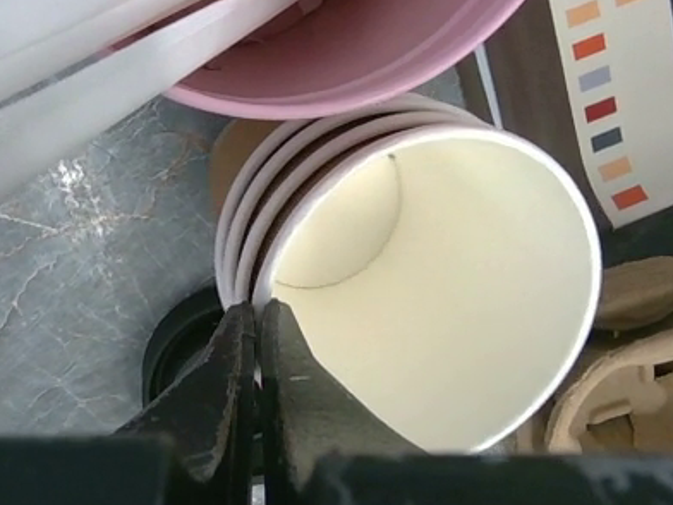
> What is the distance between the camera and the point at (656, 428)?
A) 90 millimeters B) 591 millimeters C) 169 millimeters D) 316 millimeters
D
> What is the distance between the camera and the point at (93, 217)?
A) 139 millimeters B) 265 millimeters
B
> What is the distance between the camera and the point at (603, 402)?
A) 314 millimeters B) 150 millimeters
A
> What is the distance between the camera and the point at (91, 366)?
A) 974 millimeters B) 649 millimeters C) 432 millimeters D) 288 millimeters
D
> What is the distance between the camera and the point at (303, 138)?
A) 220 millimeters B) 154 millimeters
B
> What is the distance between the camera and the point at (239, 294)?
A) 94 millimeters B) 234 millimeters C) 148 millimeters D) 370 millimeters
C
